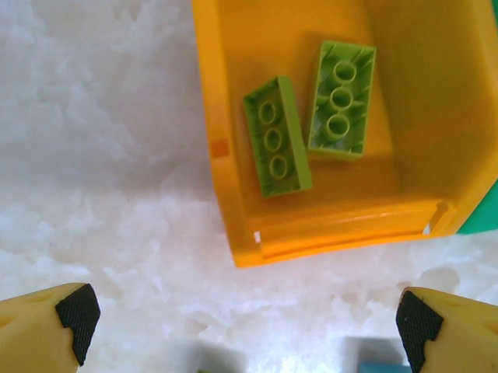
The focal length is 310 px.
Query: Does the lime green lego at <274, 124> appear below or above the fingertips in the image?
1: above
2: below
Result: 1
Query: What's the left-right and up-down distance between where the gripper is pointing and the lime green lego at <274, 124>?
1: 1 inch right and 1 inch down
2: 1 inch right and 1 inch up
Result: 2
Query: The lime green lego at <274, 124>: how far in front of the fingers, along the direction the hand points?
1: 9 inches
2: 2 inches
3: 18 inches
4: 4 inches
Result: 4
